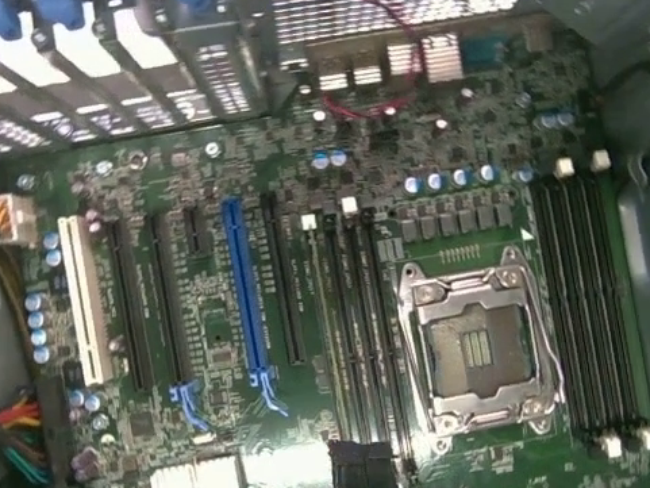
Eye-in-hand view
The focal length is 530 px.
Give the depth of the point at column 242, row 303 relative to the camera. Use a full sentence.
Seen from the camera, the point at column 242, row 303 lies at a depth of 27.7 cm.
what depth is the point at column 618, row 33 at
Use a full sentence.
The estimated depth of the point at column 618, row 33 from the camera is 23.4 cm.
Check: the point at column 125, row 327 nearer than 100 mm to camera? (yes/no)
No.
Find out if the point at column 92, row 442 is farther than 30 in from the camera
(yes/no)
No.
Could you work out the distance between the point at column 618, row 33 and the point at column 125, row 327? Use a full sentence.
The segment joining the point at column 618, row 33 and the point at column 125, row 327 has a length of 27.3 cm.
